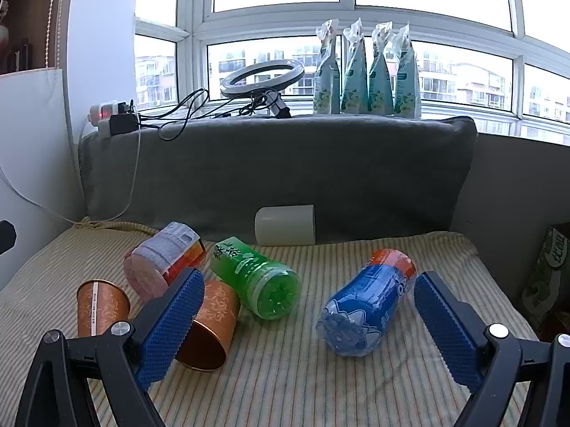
Reading the objects left to right like words in a sentence, does the green bottle seen at (260, 279) come after or before the blue bottle seen at (363, 307)? Answer: Before
After rotating the image 180 degrees, would the blue bottle seen at (363, 307) be shown higher than the white cup? Answer: Yes
